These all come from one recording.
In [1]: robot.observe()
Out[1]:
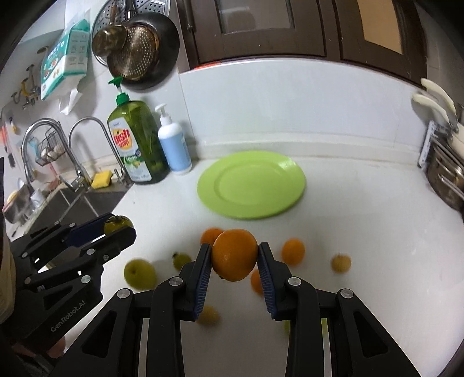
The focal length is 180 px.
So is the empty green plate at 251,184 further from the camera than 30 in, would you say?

no

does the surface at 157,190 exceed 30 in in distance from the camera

no

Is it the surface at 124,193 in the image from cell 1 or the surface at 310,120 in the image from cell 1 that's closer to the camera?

surface at 310,120 in the image from cell 1

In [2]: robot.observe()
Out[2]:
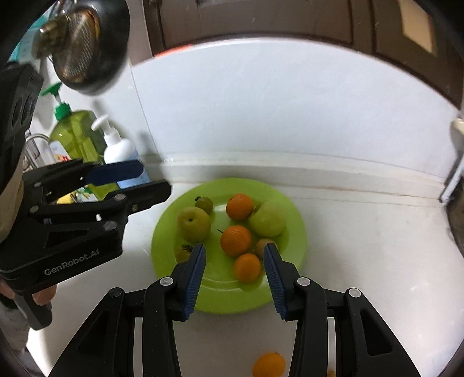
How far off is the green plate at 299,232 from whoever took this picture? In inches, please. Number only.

9

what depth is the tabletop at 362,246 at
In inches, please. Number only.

9

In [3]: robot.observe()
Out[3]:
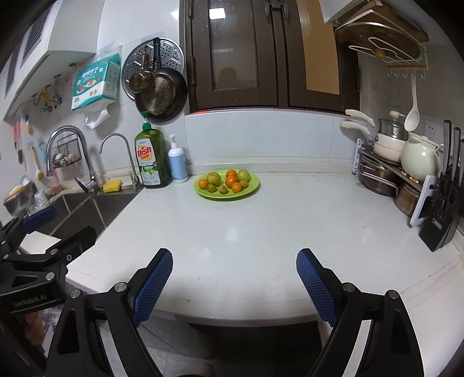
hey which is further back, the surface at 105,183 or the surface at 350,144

surface at 105,183

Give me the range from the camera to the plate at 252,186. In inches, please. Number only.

23

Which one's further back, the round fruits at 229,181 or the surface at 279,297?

round fruits at 229,181

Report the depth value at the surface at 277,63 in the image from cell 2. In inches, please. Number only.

7

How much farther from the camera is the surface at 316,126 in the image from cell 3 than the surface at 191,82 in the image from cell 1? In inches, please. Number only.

10

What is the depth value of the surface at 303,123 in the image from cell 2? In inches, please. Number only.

10

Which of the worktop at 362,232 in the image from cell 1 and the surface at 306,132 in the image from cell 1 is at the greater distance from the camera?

surface at 306,132 in the image from cell 1

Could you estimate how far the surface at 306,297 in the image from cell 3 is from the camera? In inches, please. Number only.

10

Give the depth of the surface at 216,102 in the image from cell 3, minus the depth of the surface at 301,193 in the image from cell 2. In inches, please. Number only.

14

